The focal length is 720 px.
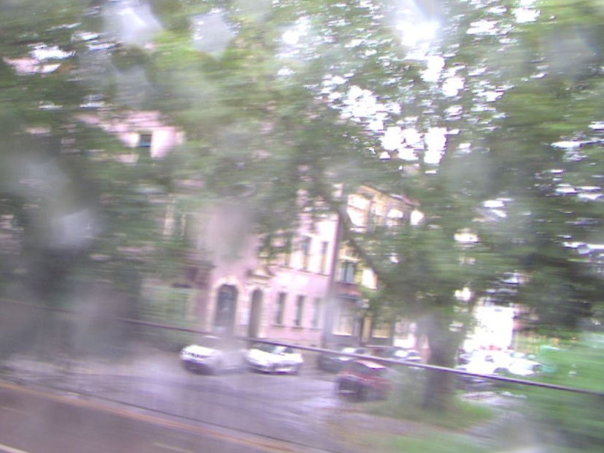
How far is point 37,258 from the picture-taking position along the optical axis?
29.1 feet

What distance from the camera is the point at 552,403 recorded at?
21.0 ft

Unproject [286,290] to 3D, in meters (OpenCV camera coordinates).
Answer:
(-1.05, 3.80, 44.76)

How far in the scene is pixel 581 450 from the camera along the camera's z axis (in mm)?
6112

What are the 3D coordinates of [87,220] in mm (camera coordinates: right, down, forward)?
(-2770, -87, 8988)

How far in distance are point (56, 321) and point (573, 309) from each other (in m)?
12.3

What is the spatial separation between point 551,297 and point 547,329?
2.38 metres

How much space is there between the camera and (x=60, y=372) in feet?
31.4

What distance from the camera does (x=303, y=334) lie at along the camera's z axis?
1847 inches

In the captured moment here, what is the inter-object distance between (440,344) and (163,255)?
762 inches

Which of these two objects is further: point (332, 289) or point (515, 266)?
point (332, 289)

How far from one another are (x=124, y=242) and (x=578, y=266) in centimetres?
1255

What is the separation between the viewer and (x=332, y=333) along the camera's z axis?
1976 inches

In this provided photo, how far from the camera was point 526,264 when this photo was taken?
1567 centimetres

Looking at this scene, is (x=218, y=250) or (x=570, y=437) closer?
(x=570, y=437)

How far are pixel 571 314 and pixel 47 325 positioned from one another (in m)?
12.0

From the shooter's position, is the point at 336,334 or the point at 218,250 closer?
the point at 218,250

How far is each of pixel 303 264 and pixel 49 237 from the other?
38.4m

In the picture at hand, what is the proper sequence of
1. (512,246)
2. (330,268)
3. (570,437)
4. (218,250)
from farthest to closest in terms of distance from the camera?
(330,268), (218,250), (512,246), (570,437)

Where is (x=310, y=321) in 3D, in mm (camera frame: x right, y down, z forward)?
(420, 6032, 47527)

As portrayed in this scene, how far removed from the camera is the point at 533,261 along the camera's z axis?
57.5ft

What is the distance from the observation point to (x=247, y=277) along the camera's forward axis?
40.6 m

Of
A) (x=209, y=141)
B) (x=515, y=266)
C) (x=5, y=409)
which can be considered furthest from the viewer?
(x=515, y=266)
